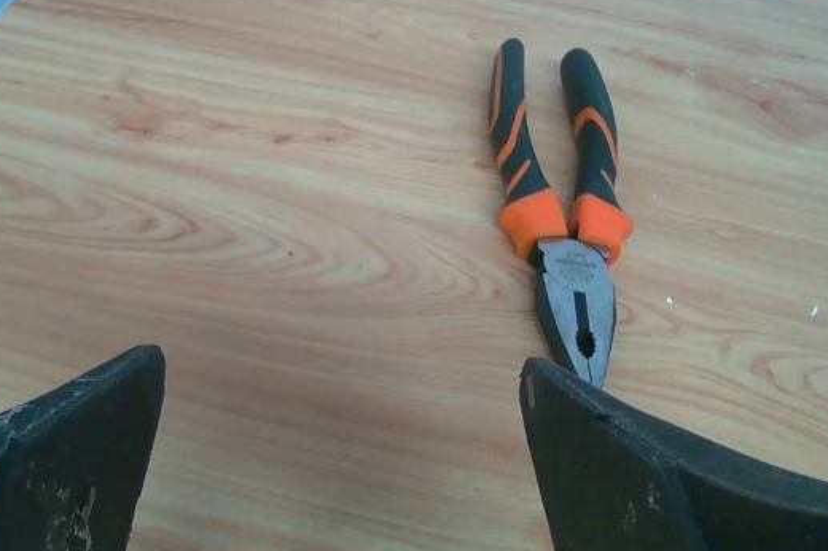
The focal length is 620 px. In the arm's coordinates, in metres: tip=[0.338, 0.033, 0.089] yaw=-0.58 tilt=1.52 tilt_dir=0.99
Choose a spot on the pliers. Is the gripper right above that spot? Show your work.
Pliers: pixel (572, 255)
Where the gripper would land: (330, 476)
Gap right in the picture ≈ 0.094 m
Gap up in the picture ≈ 0.088 m
Picture right, in the arm's axes = (cos(yaw), sin(yaw)) = (cos(-0.58), sin(-0.58)) = (0.836, -0.548)
Picture up, in the arm's axes = (-sin(yaw), cos(yaw)) = (0.548, 0.836)
Move = gap right * picture right + gap up * picture up = 0.094 * (0.836, -0.548) + 0.088 * (0.548, 0.836) = (0.127, 0.022) m
Target = tip + move = (0.338, 0.033) + (0.127, 0.022) = (0.465, 0.055) m
Distance to move = sqrt(0.127^2 + 0.022^2) = 0.129 m
Lined up (within 0.02 m)? 0.129 >= 0.02, so no
